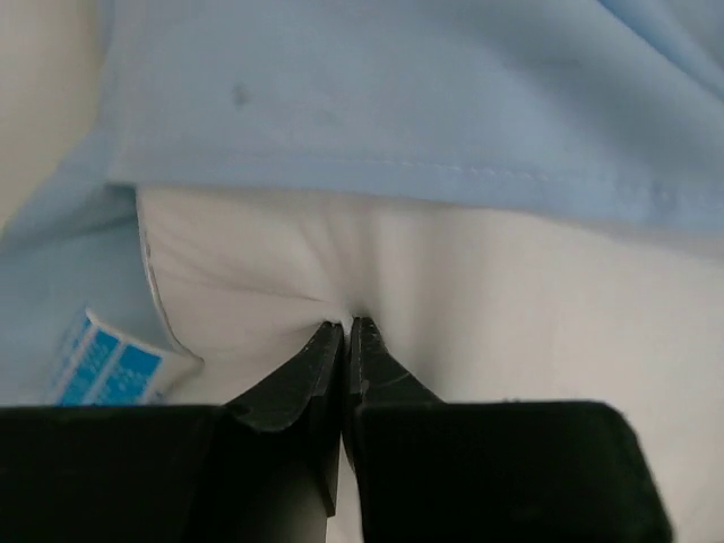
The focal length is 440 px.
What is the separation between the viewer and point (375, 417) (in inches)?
1.31

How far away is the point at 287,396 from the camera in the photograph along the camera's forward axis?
8.2 centimetres

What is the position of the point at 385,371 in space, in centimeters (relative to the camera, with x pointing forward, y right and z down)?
(9.5, 0.5, 2.0)

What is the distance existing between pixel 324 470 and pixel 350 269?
0.263 ft

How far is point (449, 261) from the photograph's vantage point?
15.6 cm

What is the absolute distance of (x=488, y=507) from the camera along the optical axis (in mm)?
28

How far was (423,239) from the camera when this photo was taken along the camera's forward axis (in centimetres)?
15.6

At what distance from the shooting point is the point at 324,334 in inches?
4.91

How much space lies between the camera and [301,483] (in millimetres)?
62

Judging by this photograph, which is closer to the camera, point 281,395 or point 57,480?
point 57,480

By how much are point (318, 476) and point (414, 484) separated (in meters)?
0.056

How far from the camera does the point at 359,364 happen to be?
100 mm

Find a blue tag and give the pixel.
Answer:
[108, 362]

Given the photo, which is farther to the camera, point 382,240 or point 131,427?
point 382,240

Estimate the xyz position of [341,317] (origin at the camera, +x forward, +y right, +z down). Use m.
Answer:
(0.156, -0.008, 0.014)

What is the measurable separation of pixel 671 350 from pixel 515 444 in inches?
6.74

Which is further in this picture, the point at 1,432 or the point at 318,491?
the point at 318,491

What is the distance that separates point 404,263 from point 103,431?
0.423 ft
